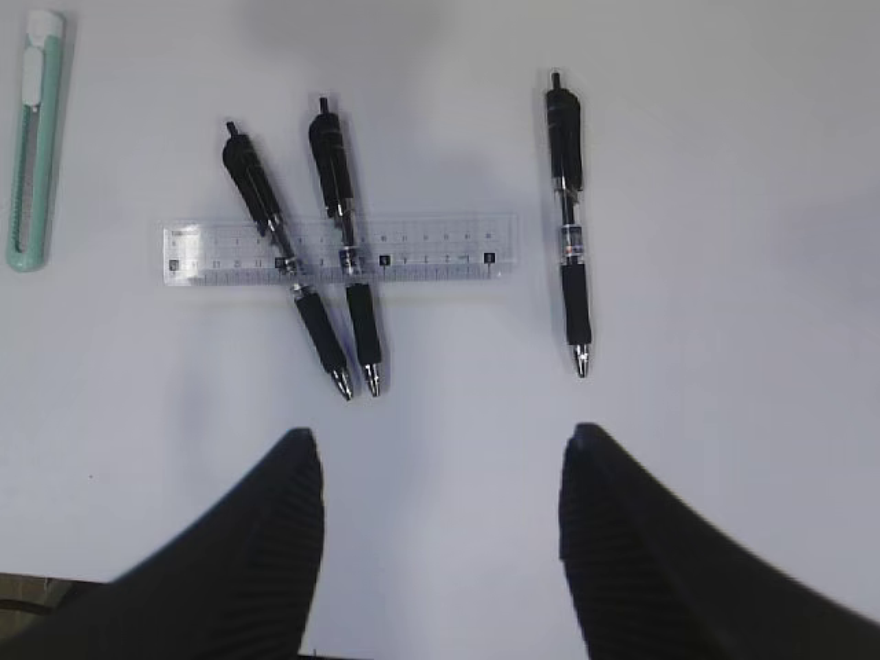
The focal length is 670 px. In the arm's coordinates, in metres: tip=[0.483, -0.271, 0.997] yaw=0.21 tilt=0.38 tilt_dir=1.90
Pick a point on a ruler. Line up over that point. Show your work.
Ruler: pixel (414, 248)
Spot straight below the gripper: (448, 336)
Error right in the picture ≈ -0.017 m
Error up in the picture ≈ 0.042 m
Picture right, in the arm's axes = (cos(yaw), sin(yaw)) = (cos(0.21), sin(0.21)) = (0.978, 0.208)
Picture up, in the arm's axes = (-sin(yaw), cos(yaw)) = (-0.208, 0.978)
Move = error right × picture right + error up × picture up = -0.017 × (0.978, 0.208) + 0.042 × (-0.208, 0.978) = (-0.025, 0.038) m
New position = tip + move = (0.483, -0.271) + (-0.025, 0.038) = (0.458, -0.233) m
Length of the move = √((-0.025)² + 0.038²) = 0.045 m
Lined up before the move (within 0.02 m)? 0.045 ≥ 0.02, so no
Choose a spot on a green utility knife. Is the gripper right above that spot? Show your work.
Green utility knife: pixel (41, 76)
Spot straight below the gripper: (448, 336)
Error right in the picture ≈ -0.199 m
Error up in the picture ≈ 0.126 m
Picture right, in the arm's axes = (cos(yaw), sin(yaw)) = (cos(0.21), sin(0.21)) = (0.978, 0.208)
Picture up, in the arm's axes = (-sin(yaw), cos(yaw)) = (-0.208, 0.978)
Move = error right × picture right + error up × picture up = -0.199 × (0.978, 0.208) + 0.126 × (-0.208, 0.978) = (-0.221, 0.082) m
New position = tip + move = (0.483, -0.271) + (-0.221, 0.082) = (0.262, -0.189) m
Length of the move = √((-0.221)² + 0.082²) = 0.236 m
Lined up (within 0.02 m)? 0.236 ≥ 0.02, so no
